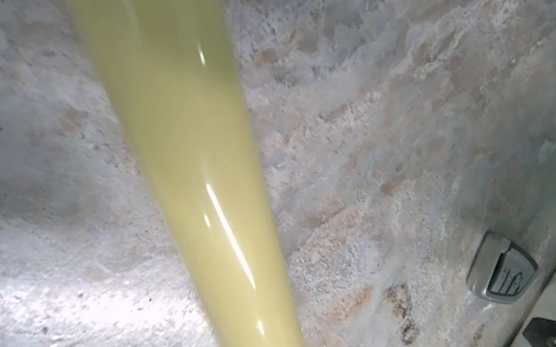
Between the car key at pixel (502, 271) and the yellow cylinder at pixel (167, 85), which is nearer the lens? the yellow cylinder
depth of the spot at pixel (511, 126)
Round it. 23 centimeters
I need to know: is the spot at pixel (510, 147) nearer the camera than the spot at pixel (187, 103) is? no
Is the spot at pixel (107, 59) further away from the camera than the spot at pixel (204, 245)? no
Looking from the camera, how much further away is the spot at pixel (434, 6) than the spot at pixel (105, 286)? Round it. 4 centimeters
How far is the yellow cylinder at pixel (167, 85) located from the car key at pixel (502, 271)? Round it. 24 centimeters
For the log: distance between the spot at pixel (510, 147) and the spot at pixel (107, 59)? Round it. 22 centimeters
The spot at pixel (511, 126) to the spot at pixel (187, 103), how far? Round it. 20 centimeters
